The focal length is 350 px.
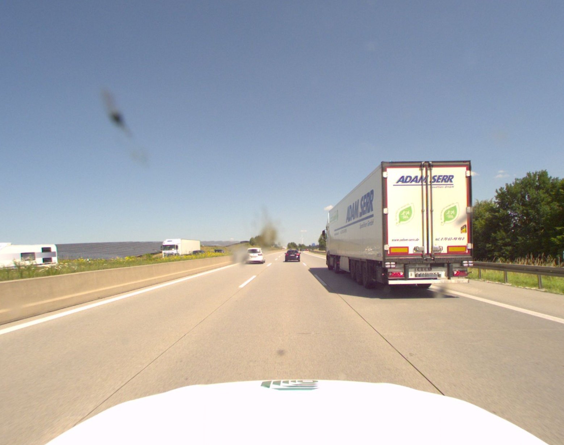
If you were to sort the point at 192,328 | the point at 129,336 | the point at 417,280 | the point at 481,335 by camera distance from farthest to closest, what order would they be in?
1. the point at 417,280
2. the point at 192,328
3. the point at 129,336
4. the point at 481,335

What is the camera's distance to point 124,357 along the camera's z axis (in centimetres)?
494

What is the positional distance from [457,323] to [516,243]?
1676 inches

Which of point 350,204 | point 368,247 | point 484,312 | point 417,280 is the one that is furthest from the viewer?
point 350,204

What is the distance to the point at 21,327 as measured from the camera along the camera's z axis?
7.15 metres

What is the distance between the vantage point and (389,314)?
25.5ft

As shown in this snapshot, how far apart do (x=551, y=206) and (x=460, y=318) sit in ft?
149

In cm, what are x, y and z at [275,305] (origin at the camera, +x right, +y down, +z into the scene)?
(-18, 223, 944)

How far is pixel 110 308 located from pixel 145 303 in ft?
3.07

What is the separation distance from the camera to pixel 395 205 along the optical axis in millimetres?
9263

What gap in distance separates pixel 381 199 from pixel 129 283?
993 centimetres

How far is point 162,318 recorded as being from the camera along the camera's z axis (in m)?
7.88

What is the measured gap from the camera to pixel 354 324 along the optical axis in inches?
269

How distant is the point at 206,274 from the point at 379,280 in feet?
43.3

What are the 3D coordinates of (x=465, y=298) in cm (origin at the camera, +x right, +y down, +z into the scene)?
(524, 217, 988)

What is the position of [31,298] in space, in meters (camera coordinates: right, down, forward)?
(-6.13, 1.87, 8.55)

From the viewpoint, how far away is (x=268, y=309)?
8.67 m

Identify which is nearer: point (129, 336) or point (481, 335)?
point (481, 335)

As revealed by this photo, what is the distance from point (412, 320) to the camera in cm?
716

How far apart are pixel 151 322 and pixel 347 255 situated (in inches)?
434

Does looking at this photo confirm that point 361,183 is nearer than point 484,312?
No

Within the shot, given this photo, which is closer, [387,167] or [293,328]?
[293,328]

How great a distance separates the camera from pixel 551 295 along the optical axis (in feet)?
33.7
